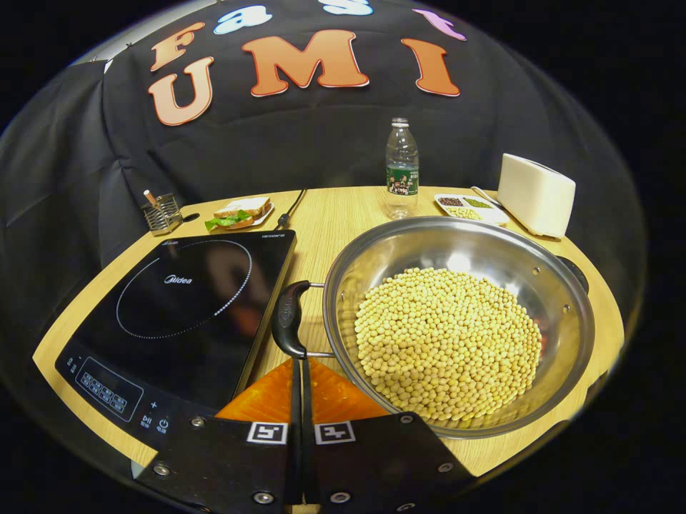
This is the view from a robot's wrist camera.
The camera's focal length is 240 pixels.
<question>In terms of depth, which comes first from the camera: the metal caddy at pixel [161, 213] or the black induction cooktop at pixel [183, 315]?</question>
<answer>the black induction cooktop</answer>
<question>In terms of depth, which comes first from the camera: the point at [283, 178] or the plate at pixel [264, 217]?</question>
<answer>the plate at pixel [264, 217]</answer>
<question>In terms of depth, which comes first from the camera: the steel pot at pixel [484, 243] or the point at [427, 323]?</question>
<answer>the point at [427, 323]</answer>
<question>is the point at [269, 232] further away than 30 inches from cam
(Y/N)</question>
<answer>N</answer>
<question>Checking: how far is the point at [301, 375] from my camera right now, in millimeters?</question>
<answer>119 millimeters</answer>
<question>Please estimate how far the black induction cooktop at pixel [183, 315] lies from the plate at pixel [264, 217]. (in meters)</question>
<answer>0.342 meters</answer>
